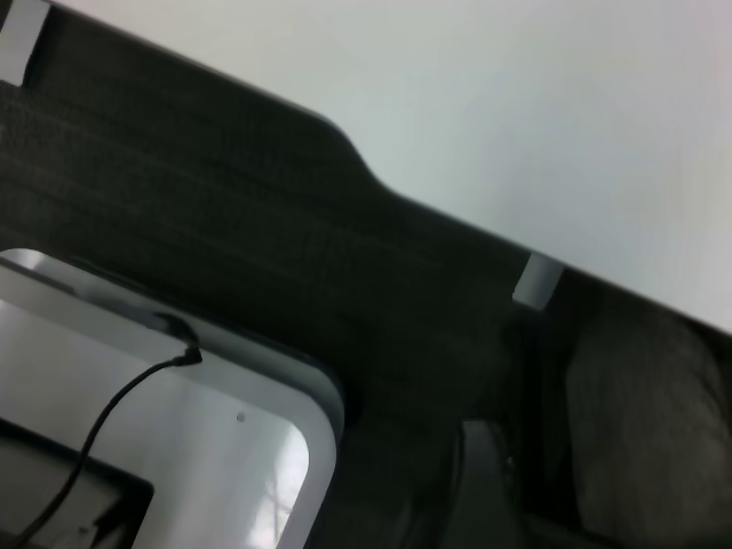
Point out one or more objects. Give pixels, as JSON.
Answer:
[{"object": "cable", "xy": [152, 370]}]

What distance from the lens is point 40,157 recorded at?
122.1 centimetres

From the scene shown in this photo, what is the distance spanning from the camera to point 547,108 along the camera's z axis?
0.42 metres

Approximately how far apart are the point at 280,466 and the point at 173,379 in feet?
0.59

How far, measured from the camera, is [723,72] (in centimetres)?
42.1

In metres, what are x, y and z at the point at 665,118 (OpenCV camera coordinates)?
(0.184, -0.098, 0.423)

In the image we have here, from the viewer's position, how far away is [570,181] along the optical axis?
1.400 feet

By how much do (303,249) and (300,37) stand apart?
0.88 m

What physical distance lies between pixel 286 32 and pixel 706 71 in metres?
0.25

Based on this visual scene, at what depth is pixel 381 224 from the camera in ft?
4.25

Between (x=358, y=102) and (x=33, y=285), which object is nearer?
(x=358, y=102)

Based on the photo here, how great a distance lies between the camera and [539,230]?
16.89 inches

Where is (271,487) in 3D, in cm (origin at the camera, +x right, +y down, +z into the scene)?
(-11.5, 27.0, 90.8)

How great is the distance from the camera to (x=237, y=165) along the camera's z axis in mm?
1274

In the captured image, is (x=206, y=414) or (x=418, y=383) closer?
(x=206, y=414)

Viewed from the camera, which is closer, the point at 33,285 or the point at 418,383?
the point at 33,285

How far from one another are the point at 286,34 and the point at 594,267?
0.23 metres

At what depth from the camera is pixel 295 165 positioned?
1288mm
